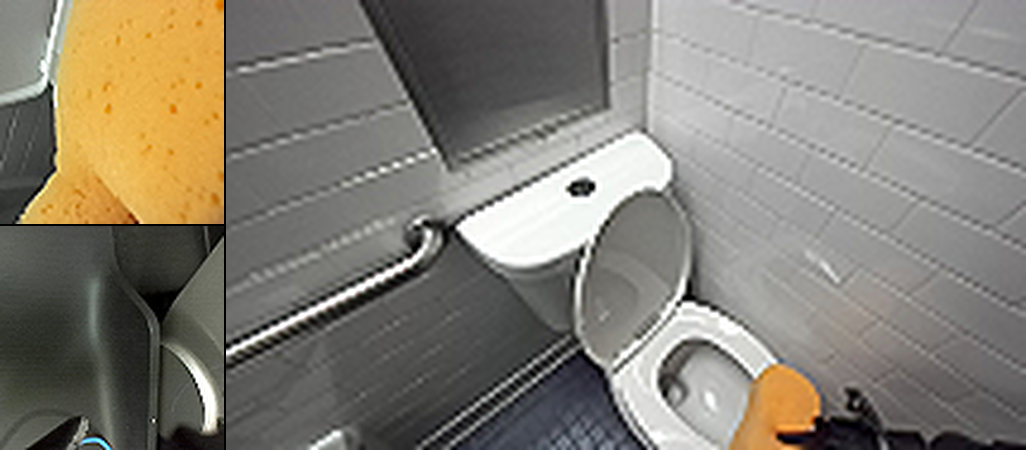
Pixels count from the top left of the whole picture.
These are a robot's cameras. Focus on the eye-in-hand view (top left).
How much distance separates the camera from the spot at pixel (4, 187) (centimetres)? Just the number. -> 94.0
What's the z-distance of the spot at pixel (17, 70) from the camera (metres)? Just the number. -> 0.437
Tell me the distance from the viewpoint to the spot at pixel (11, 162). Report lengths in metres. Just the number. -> 0.929
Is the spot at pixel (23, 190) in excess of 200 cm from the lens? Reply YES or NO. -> NO
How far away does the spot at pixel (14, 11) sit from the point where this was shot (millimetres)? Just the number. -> 397
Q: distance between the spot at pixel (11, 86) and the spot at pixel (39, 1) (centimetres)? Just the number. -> 13.9
